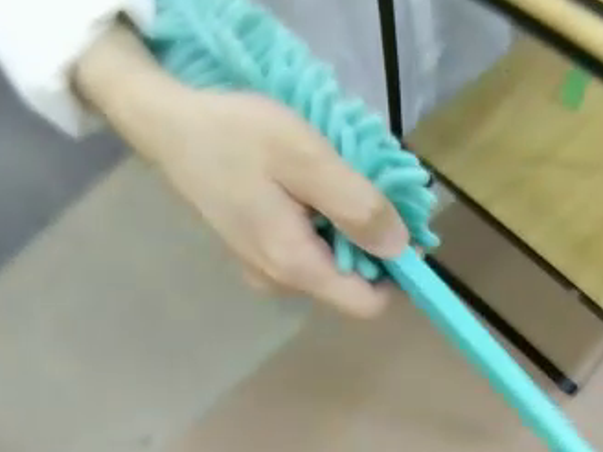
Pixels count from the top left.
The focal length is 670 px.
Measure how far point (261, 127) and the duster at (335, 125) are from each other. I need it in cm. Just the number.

3.9

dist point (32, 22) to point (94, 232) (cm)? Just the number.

156.4

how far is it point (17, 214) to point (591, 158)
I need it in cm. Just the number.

179.2

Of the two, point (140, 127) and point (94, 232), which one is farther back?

point (94, 232)

